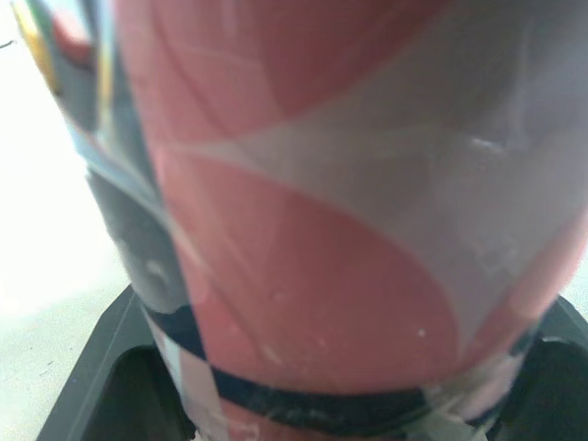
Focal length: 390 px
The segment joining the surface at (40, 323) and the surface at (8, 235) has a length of 5.1 cm.
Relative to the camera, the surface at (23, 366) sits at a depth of 9.8 cm.
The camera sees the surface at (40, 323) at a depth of 10.8 cm.
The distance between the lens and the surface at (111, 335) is 6.2 cm.
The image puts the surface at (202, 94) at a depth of 4.1 cm.
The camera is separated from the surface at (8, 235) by 13.9 cm.
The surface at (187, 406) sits 6.4 cm from the camera.
